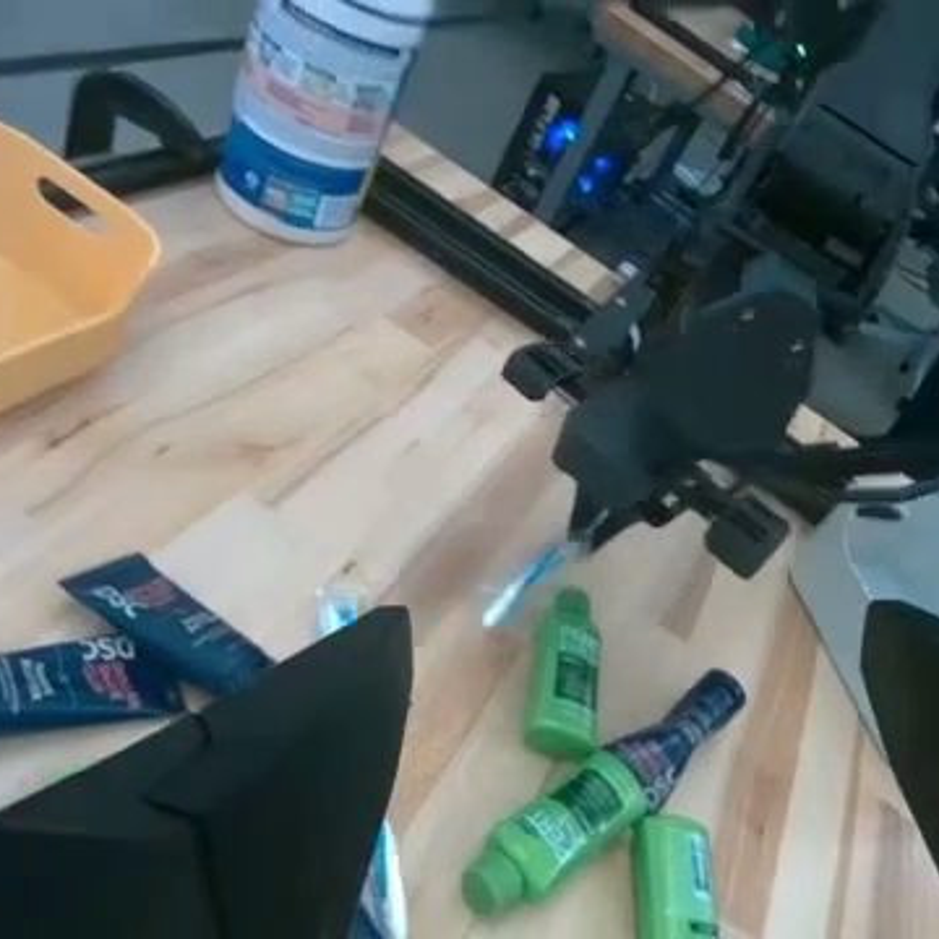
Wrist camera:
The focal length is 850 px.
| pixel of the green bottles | (x=567, y=674) |
